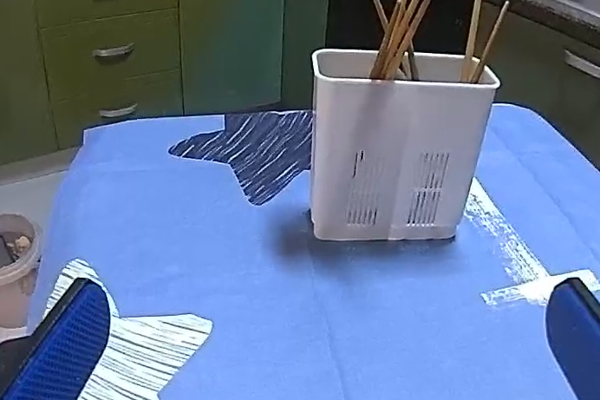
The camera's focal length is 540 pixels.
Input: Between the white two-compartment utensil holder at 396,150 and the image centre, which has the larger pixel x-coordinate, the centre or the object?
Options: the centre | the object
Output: the object
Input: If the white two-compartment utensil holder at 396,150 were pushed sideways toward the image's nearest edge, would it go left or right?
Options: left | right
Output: right
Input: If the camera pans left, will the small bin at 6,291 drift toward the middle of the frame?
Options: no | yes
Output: yes
